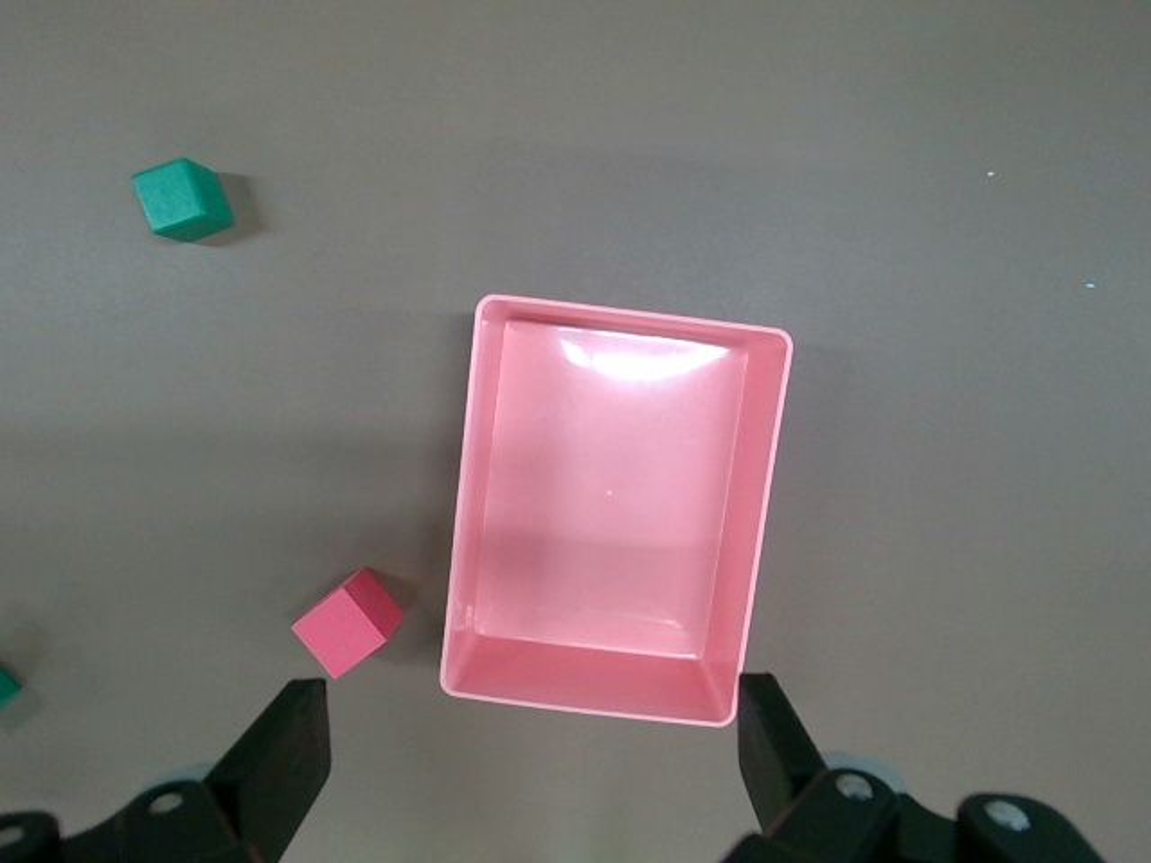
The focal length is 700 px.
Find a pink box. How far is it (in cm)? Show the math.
Location: (353, 621)
Endpoints: (327, 595), (371, 649)
Size in the image = √((371 − 327)² + (649 − 595)²) = 70 px
Actual size ≈ 6.0 cm
Depth = focal length × actual size / size in the image = 700 × 6.0 / 70 = 60.0 cm
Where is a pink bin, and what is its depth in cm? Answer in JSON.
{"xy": [621, 432], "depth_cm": 62.9}
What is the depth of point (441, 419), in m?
0.634
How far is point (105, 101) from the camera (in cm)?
60.6
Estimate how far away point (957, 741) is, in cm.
66.0
